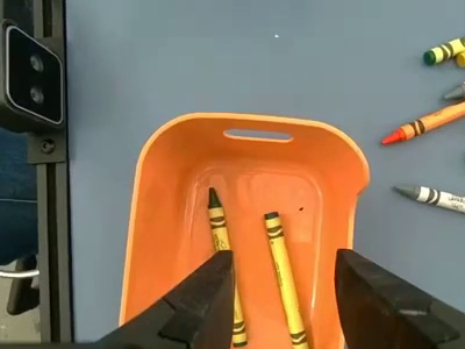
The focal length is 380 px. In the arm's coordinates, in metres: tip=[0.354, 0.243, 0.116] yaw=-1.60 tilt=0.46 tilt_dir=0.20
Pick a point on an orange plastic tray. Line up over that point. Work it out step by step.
Orange plastic tray: at (162, 221)
Where the gripper would land: (292, 256)
Error right in the image ≈ -0.067 m
Error up in the image ≈ 0.019 m
Image right, in the arm's axes = (cos(yaw), sin(yaw)) = (cos(-1.60), sin(-1.60)) = (-0.029, -1.000)
Image up, in the arm's axes = (-sin(yaw), cos(yaw)) = (1.000, -0.029)
Move = error right × image right + error up × image up = -0.067 × (-0.029, -1.000) + 0.019 × (1.000, -0.029) = (0.021, 0.066) m
New position = tip + move = (0.354, 0.243) + (0.021, 0.066) = (0.375, 0.309) m
Length of the move = √(0.021² + 0.066²) = 0.069 m
Lined up to begin with (within 0.02 m)? 0.069 ≥ 0.02, so no
